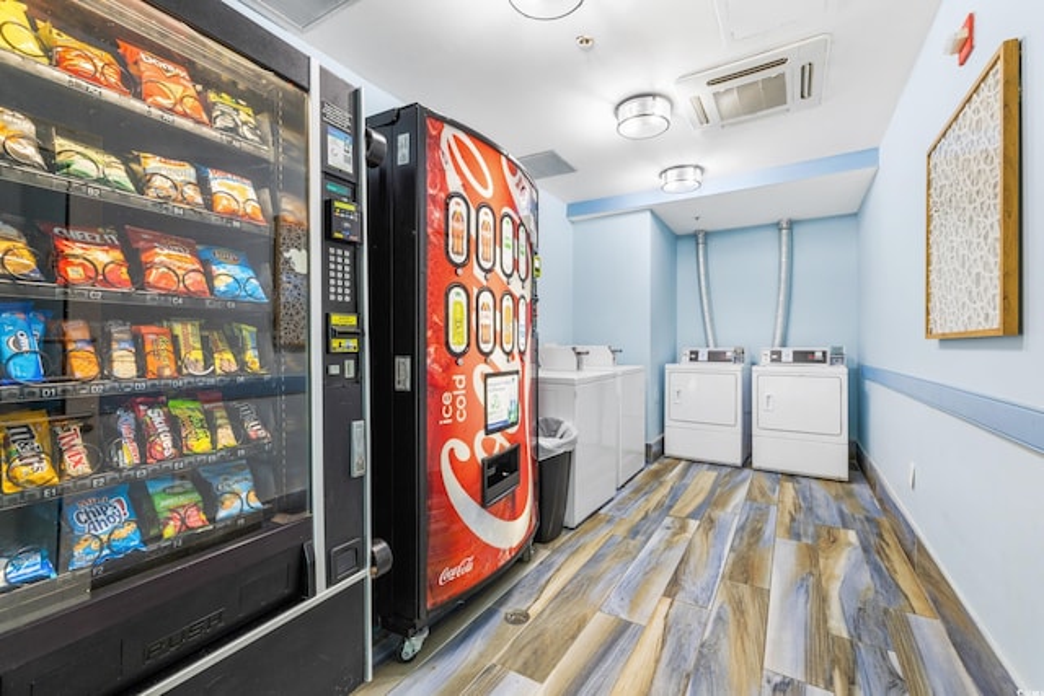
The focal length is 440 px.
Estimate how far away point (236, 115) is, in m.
1.126
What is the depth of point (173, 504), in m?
1.057
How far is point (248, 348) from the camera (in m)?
1.208
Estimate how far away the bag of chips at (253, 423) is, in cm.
119.8
